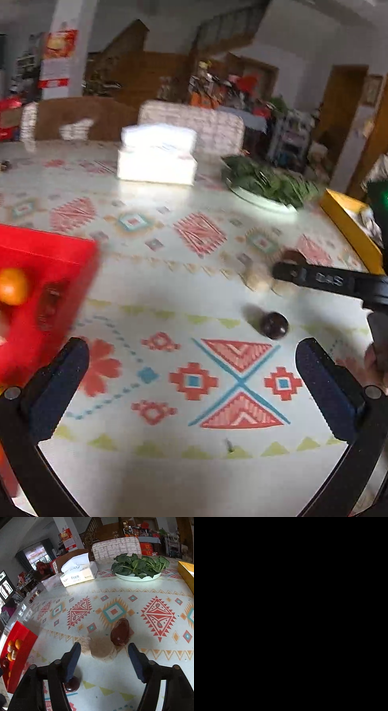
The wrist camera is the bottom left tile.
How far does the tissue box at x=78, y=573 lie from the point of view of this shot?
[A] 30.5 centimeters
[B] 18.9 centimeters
A
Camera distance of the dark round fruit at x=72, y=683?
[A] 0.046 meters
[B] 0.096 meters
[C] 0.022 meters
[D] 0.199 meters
B
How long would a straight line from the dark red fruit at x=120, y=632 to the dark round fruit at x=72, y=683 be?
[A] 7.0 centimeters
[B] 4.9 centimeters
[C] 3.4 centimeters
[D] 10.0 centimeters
D
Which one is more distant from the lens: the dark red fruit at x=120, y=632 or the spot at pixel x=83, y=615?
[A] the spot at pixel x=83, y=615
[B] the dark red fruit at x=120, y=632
A
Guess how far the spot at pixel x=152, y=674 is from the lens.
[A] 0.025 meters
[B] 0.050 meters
B
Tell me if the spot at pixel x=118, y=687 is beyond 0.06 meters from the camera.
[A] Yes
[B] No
A
